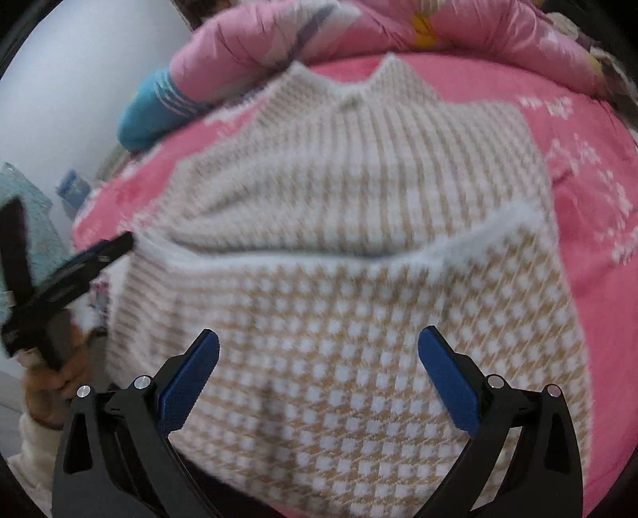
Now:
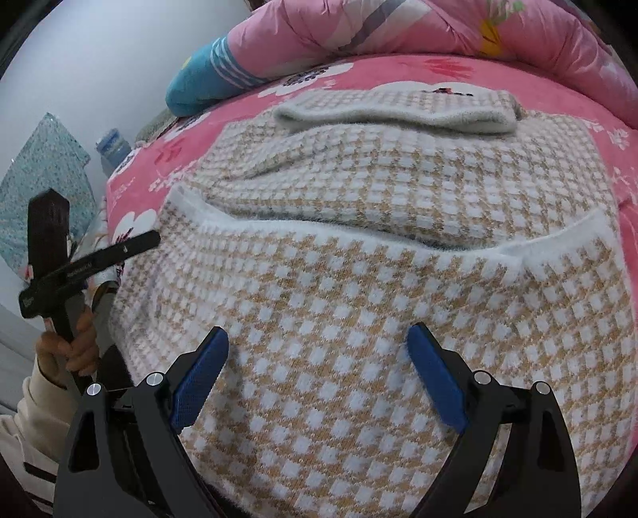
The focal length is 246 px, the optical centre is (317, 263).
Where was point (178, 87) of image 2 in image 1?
[128, 123]
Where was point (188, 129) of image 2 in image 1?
[143, 165]
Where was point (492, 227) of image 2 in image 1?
[413, 233]
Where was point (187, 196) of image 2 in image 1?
[153, 240]
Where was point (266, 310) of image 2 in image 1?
[239, 334]
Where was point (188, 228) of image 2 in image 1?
[159, 270]
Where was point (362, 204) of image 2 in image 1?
[301, 230]
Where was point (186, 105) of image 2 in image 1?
[137, 139]
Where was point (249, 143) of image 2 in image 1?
[200, 180]
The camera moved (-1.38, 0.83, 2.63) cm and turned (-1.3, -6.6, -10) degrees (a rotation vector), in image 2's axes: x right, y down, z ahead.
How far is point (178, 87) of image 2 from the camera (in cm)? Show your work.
Match in image 1: (128, 123)
Lens distortion: too large to triangulate
Depth by eye ≈ 57.8 cm
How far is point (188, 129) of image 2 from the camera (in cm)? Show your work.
Match in image 1: (143, 165)
Lens distortion: too large to triangulate
Depth by eye ≈ 58.5 cm
